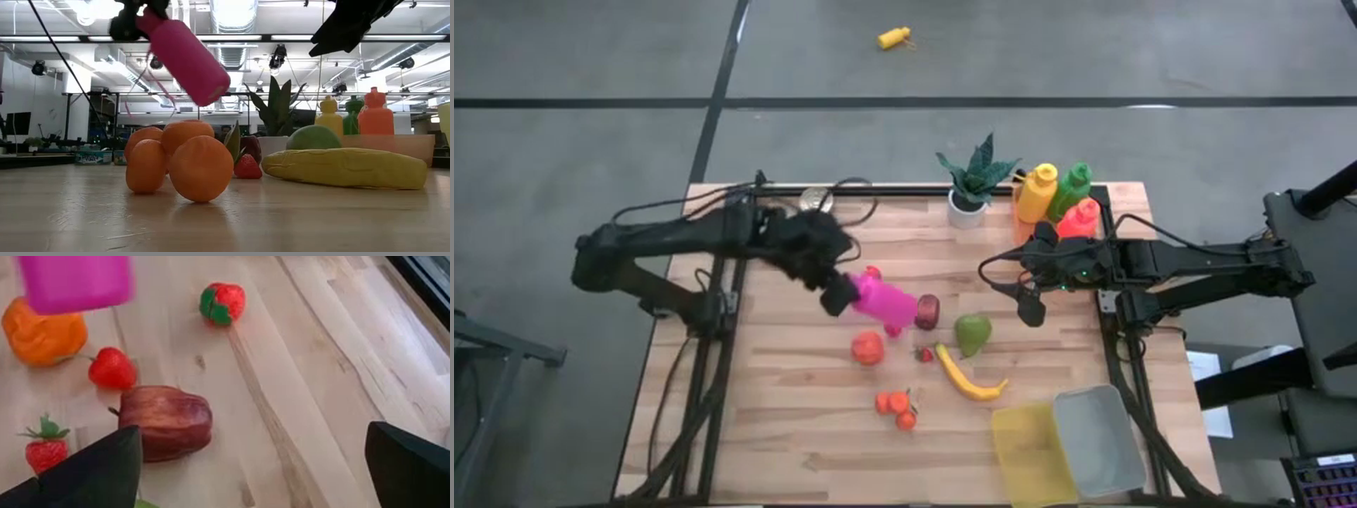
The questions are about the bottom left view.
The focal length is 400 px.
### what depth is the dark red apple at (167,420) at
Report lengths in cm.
30.7 cm

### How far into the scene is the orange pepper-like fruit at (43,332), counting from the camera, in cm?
35.9 cm

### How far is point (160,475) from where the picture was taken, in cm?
33.9 cm

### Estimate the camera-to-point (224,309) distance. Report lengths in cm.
41.2 cm

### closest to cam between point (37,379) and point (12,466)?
point (12,466)

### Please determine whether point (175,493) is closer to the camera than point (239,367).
yes

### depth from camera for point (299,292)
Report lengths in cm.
47.4 cm

